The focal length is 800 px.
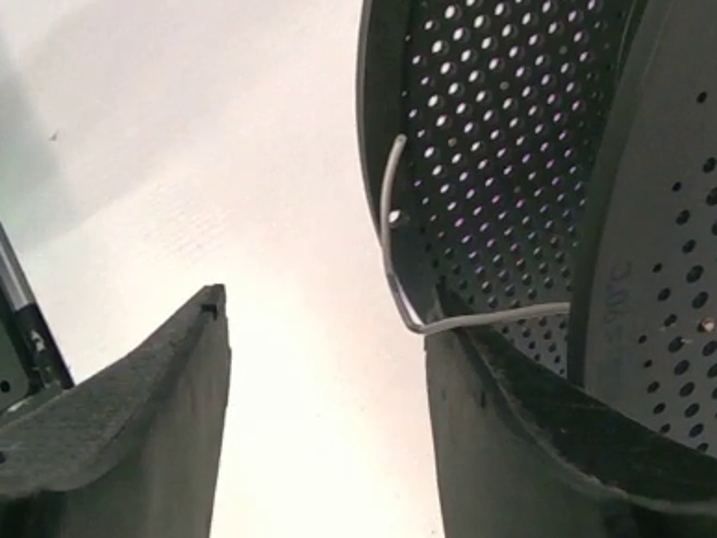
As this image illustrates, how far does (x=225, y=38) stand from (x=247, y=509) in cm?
22.8

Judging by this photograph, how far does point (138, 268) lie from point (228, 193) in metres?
0.061

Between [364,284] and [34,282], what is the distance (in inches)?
6.97

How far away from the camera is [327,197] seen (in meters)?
0.373

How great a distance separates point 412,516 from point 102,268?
0.193 metres

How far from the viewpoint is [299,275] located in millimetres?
379

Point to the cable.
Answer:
(425, 327)

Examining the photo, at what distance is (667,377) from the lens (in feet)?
0.369

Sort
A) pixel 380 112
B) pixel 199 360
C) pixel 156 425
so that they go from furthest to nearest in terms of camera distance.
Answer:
pixel 380 112 > pixel 199 360 > pixel 156 425

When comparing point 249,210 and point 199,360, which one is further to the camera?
point 249,210

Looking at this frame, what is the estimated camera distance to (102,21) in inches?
15.59

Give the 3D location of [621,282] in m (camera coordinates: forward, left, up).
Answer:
(0.100, -0.032, -0.002)

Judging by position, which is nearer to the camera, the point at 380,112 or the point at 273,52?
the point at 380,112

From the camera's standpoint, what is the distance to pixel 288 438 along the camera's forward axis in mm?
384

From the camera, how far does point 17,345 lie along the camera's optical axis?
0.409m

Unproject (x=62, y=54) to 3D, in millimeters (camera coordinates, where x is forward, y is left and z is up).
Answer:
(402, 154, 111)

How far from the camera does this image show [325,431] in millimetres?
380

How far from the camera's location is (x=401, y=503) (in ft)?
1.224
